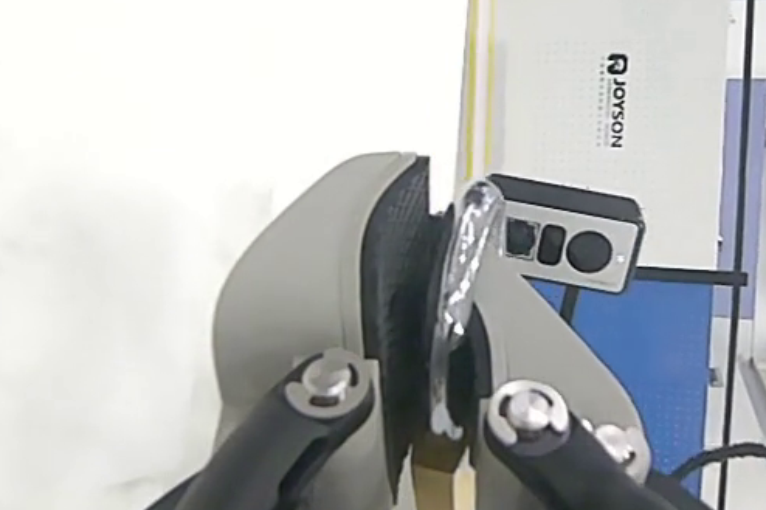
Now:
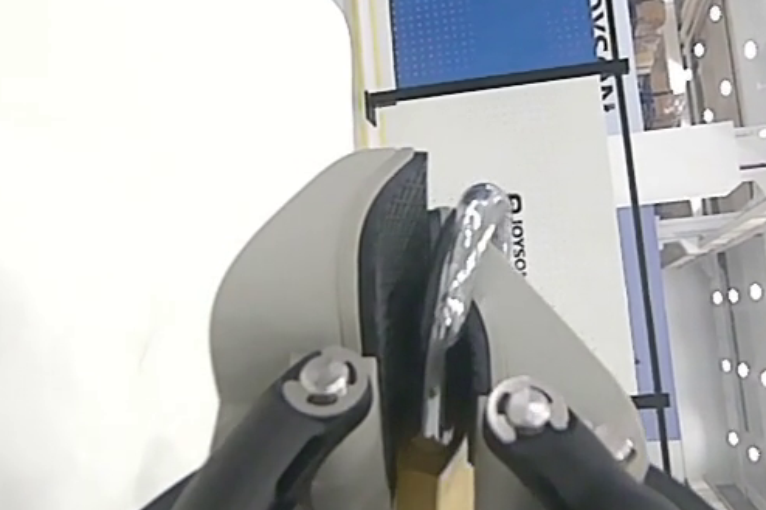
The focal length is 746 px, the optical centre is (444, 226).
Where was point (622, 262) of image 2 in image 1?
[723, 137]
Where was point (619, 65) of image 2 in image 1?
out of view
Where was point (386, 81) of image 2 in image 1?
out of view
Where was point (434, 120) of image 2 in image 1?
out of view
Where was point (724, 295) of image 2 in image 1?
out of view
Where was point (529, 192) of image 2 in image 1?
[638, 54]
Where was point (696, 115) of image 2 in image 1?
out of view
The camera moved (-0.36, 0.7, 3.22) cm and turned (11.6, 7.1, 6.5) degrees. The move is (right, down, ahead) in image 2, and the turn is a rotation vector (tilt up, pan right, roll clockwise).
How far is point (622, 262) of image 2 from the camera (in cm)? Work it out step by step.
Same point in image 1: (723, 137)
Lens distortion: small
With the camera's turn undone = (723, 137) rotated by (-11.6, -7.1, -6.5) degrees = (617, 264)
Parallax in x = 617 - 622 = -5 px, too small to triangulate
Depth by eye ≈ 297.5 cm
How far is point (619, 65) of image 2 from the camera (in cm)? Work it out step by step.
Same point in image 1: out of view, so can't triangulate
Depth by eye ≈ 307.4 cm
